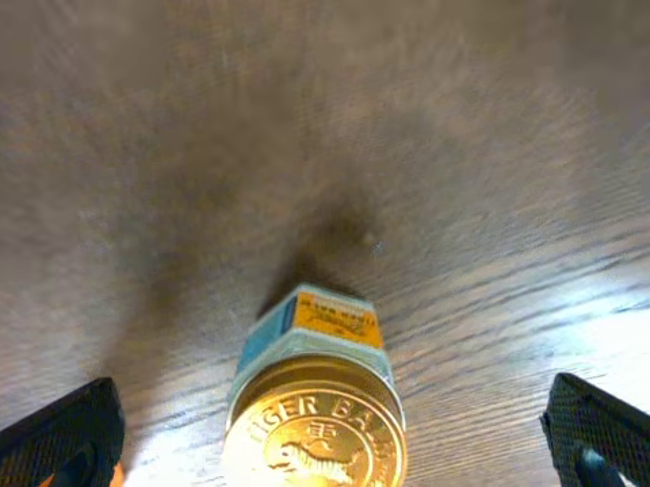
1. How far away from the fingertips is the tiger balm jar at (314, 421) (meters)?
0.007 meters.
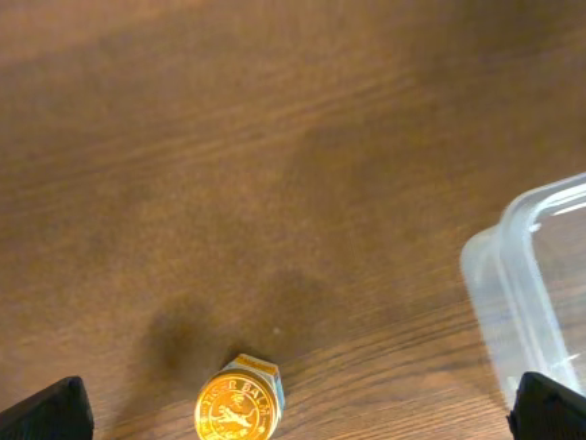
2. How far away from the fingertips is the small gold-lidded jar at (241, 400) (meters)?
0.123 meters.
